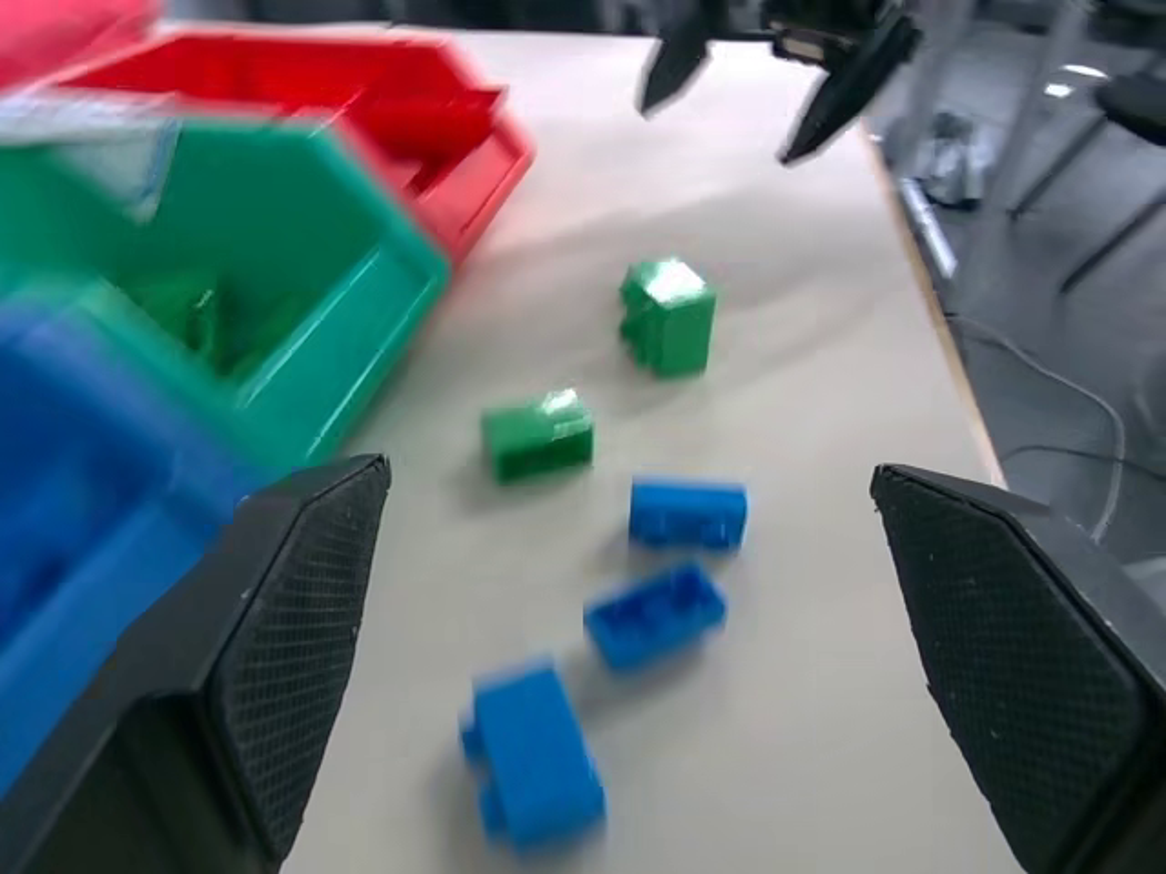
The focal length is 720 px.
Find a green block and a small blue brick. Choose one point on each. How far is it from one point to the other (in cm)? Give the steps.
Green block: pixel (543, 436), depth ≈ 22.7 cm
Small blue brick: pixel (653, 619), depth ≈ 18.0 cm
Offset in the image plane ≈ 5.5 cm
Depth offset = 22.7 - 18.0 = 4.7 cm
Straight-line distance = √(offset in the image plane² + depth offset²) = √(5.5² + 4.7²) = 7.2 cm
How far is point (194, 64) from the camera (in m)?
0.374
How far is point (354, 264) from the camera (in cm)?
26.9
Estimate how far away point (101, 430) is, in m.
0.158
